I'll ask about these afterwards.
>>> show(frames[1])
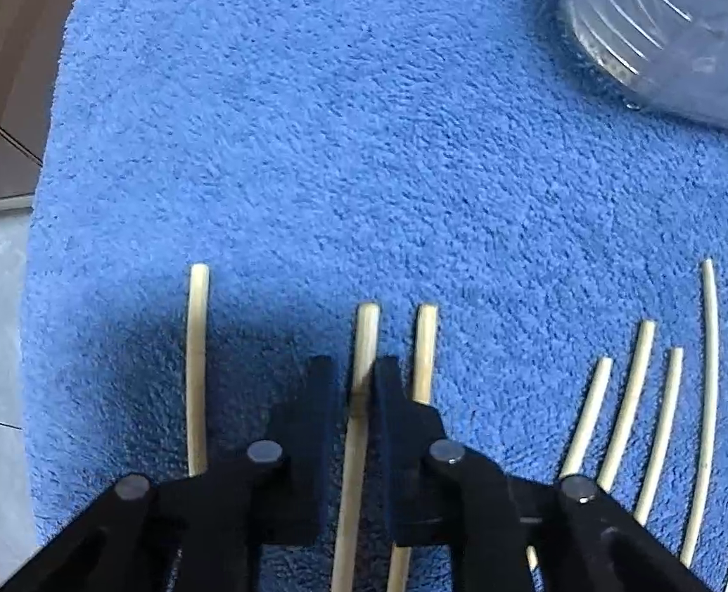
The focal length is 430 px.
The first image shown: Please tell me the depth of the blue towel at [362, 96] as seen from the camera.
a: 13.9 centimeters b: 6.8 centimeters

a

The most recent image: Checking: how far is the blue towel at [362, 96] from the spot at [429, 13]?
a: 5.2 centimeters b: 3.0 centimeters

a

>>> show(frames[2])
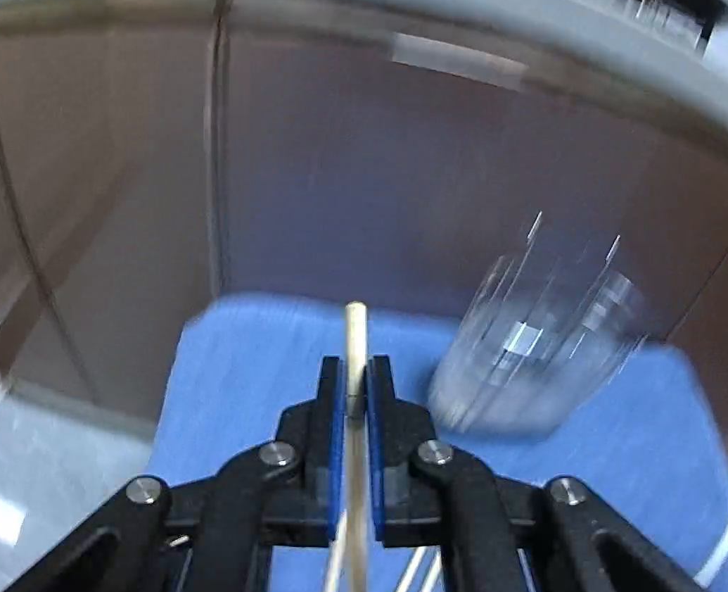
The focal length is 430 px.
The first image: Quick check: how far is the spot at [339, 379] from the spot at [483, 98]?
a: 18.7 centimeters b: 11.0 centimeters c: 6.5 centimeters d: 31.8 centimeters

b

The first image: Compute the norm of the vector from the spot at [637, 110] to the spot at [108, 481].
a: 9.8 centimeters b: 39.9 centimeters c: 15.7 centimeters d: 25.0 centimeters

d

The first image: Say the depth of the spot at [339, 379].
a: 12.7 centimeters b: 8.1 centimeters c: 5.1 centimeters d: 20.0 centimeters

a

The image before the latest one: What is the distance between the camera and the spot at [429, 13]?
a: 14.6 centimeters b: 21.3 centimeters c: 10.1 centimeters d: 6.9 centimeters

a

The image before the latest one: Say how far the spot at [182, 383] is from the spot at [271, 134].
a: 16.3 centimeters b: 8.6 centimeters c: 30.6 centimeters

b

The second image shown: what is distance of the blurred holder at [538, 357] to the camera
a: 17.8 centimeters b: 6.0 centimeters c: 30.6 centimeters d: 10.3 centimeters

c

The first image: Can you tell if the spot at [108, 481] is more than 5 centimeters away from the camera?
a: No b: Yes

b

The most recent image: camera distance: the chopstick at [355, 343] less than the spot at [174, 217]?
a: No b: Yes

b

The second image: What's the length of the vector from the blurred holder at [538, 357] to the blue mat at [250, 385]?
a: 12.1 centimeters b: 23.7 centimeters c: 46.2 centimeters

b

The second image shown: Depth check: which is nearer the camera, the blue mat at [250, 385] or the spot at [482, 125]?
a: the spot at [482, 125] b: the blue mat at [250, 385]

a

